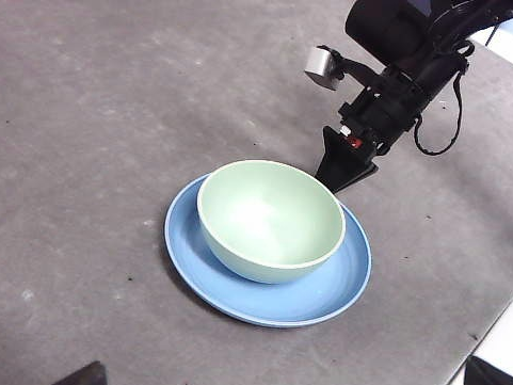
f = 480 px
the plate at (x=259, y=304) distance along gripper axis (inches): 11.2
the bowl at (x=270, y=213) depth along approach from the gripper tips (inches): 14.9
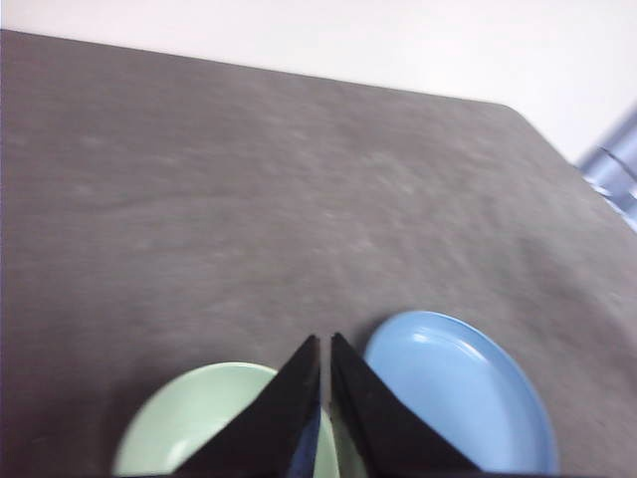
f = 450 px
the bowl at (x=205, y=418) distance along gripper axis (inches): 5.9
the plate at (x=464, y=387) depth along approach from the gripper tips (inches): 10.6
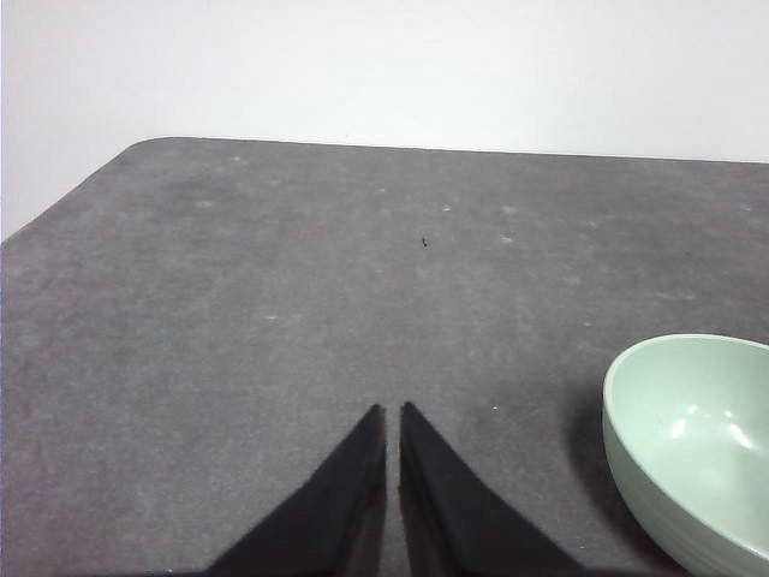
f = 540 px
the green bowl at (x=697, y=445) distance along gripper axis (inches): 5.2
